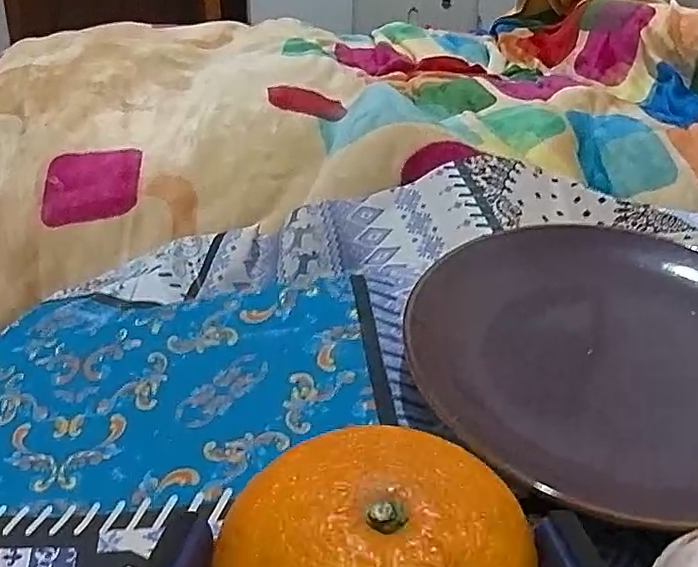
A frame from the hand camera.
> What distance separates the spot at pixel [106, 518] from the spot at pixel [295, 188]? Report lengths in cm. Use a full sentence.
A string stretched from the spot at pixel [106, 518] to the spot at pixel [295, 188] would measure 34.9 cm.
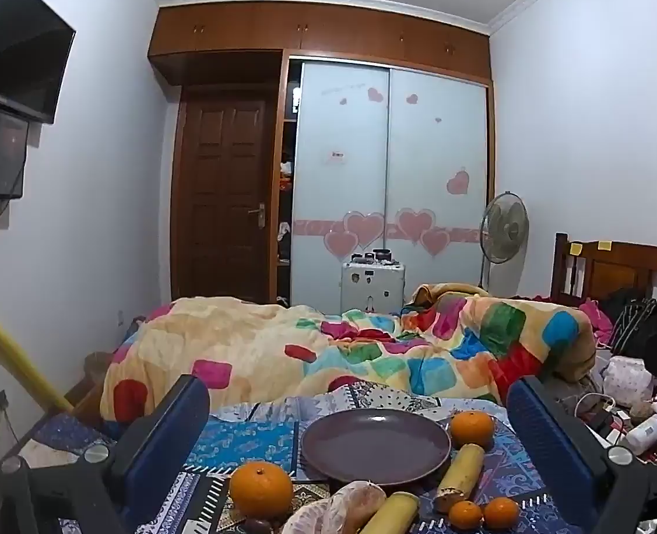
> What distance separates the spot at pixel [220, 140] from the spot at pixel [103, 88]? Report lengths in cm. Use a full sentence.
A string stretched from the spot at pixel [220, 140] to the spot at pixel [103, 88] would measure 125.9 cm.
